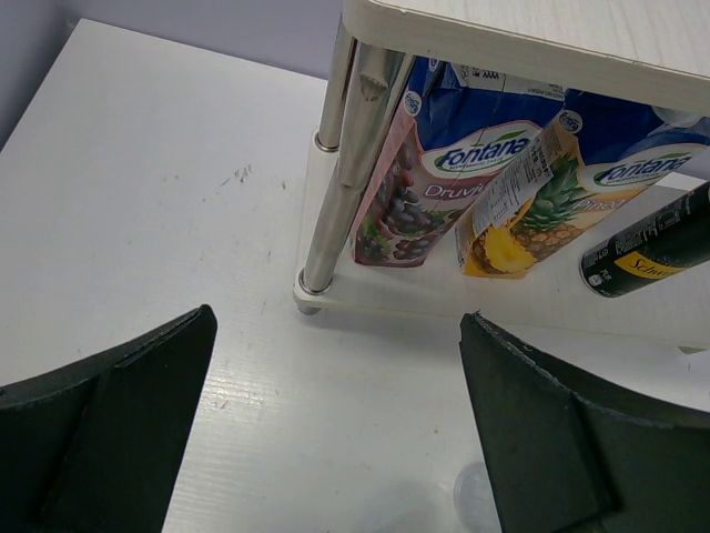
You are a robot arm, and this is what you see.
<question>What is the depth value of the spot at column 569, row 406?</question>
<answer>7.5 cm</answer>
<question>Tell me which of the spot at column 133, row 355 and the spot at column 125, row 82 is more distant from the lens.</question>
<answer>the spot at column 125, row 82</answer>
<question>Which one is more in the foreground, the spot at column 23, row 445 or the spot at column 77, row 151?</question>
<answer>the spot at column 23, row 445</answer>
<question>What depth would a depth sensor at the camera report for the spot at column 156, row 317?</question>
<answer>42.1 cm</answer>
<question>The spot at column 133, row 355 is how far from the spot at column 156, row 317?</question>
<answer>35.2 cm</answer>
<question>50 cm — is the spot at column 186, row 503 closer than that to the camera?</question>
<answer>yes</answer>
<question>I want to know how far the spot at column 23, row 445 is from the spot at column 77, row 151.</question>
<answer>50.6 cm</answer>
